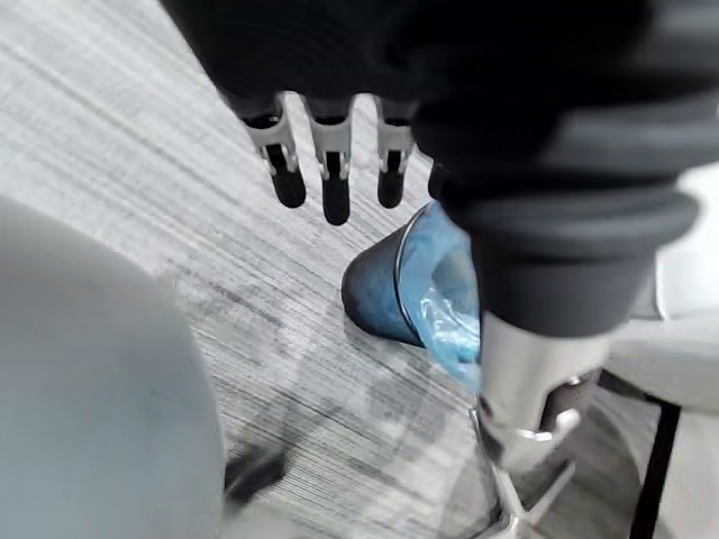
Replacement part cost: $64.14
Can you tell how far the bin at (394, 288) is from the camera in inches? No need to be exact.

17 inches

If you measured from the camera, would the surface at (19, 407) or the surface at (677, 285) be closer?

The surface at (19, 407)

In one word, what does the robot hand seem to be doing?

Reaching

I want the depth gap: how far behind the surface at (698, 38) is the surface at (351, 288) in inches? No need to be exact.

22 inches

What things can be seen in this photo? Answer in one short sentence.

There is a black and silver robot hand, a dark bin with a blue liner, a large pale object and a streaky grey floor.

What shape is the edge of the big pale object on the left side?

Smoothly curved

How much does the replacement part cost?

$64.14

Please tell me the depth of the surface at (381, 148) as seen from the camera. Give it in inches. No need to be exact.

6 inches

